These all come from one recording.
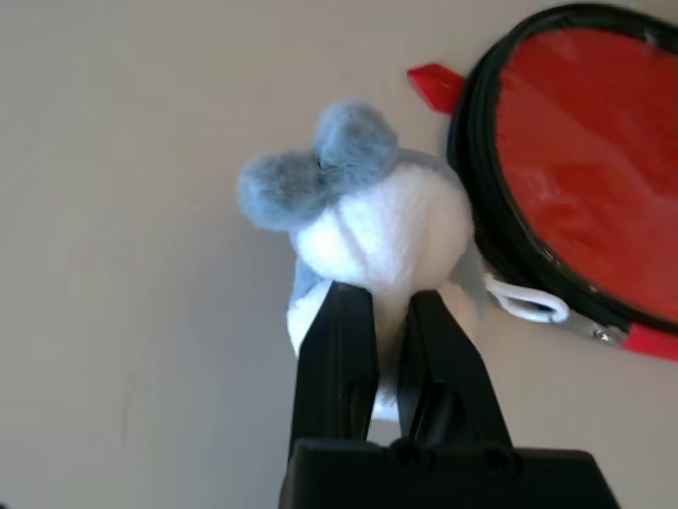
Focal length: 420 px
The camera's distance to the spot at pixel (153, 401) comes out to 16.2 cm.
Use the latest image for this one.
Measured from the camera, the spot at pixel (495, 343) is 18.7 cm away.
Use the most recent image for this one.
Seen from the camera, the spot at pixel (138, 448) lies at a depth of 15.7 cm.
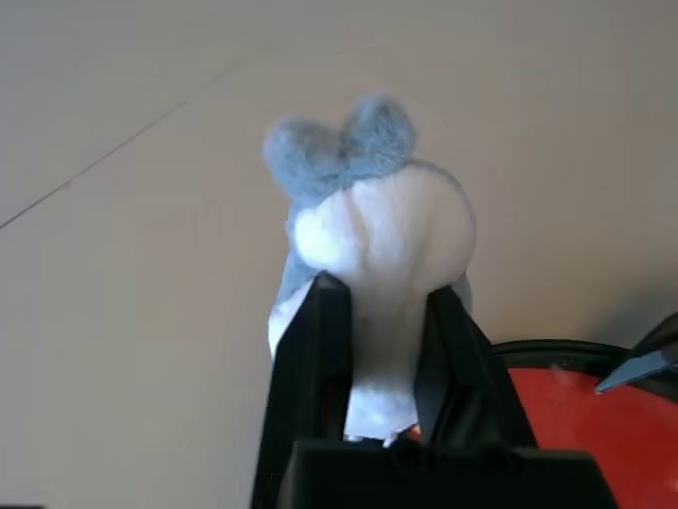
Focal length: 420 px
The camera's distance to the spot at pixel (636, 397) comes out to 19.0 cm.
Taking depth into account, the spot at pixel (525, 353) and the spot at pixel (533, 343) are 0.7 cm apart.
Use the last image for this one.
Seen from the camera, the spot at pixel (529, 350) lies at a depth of 20.6 cm.
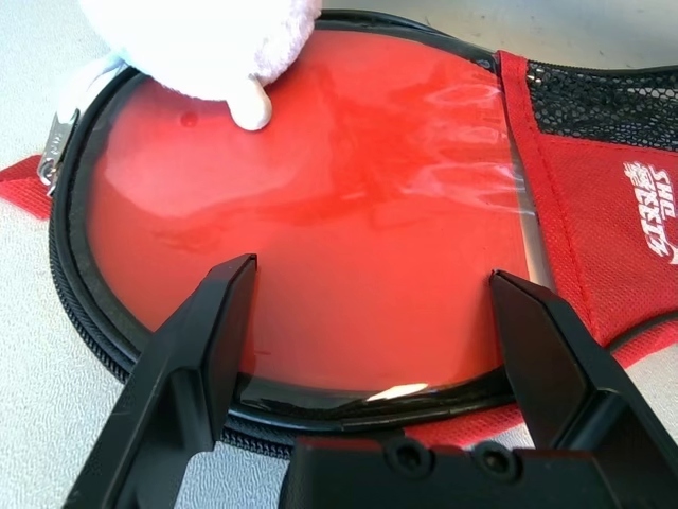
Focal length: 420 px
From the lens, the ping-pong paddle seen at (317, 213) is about 13.4 cm away.
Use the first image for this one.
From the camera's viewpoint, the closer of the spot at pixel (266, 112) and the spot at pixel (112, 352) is the spot at pixel (112, 352).
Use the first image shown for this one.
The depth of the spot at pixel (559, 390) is 18.4 cm.
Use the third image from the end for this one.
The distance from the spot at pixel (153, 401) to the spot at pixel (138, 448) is 1.7 cm.
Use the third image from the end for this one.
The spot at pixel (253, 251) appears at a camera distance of 18.0 cm.
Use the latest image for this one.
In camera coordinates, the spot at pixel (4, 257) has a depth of 13.2 cm.
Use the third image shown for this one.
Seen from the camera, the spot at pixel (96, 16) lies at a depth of 13.5 cm.
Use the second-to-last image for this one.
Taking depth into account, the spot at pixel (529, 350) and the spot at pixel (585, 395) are 3.0 cm apart.
